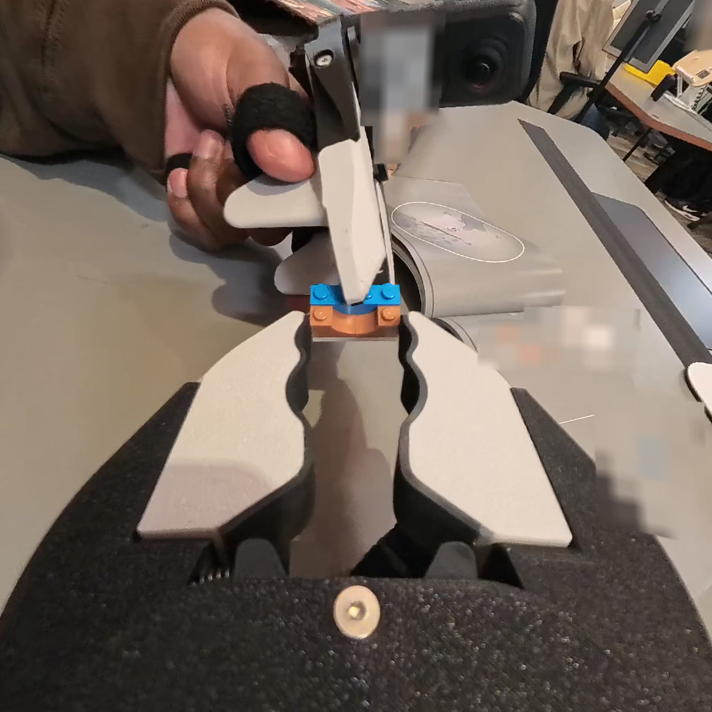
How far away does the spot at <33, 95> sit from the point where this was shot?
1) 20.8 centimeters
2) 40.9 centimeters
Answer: 1)
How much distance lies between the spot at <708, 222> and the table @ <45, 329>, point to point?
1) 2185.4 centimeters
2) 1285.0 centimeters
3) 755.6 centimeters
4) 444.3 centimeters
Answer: 4)
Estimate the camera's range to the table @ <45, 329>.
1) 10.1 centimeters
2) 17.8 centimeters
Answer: 2)
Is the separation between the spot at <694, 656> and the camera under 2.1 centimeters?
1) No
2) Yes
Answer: 1)
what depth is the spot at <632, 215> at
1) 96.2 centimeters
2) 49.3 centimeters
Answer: 2)
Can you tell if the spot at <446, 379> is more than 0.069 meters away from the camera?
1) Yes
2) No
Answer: 1)
